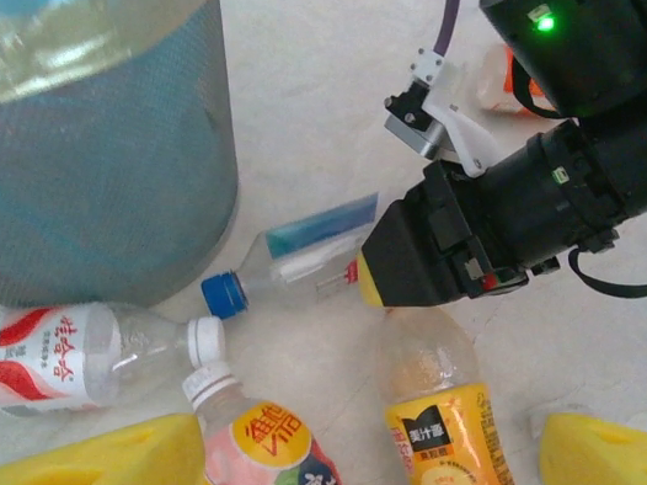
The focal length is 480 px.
Benchmarked against the blue-capped bottle at column 295, row 255, is the bin at column 105, row 181 farther or closer from the viewer's standpoint? closer
To bring the blue-capped bottle at column 295, row 255 to the orange juice bottle at column 454, row 475, is the motion to the right or to the left in the image? right
With respect to the picture, does the orange juice bottle at column 454, row 475 head down or up to reach the blue-capped bottle at column 295, row 255? up
Which way along the image's horizontal axis does the orange juice bottle at column 454, row 475 need to go to meet the bin at column 105, row 181? Reply with left or right. left
Please state whether the blue-capped bottle at column 295, row 255 is down or up from the bin at column 105, row 181 in the image frame. down
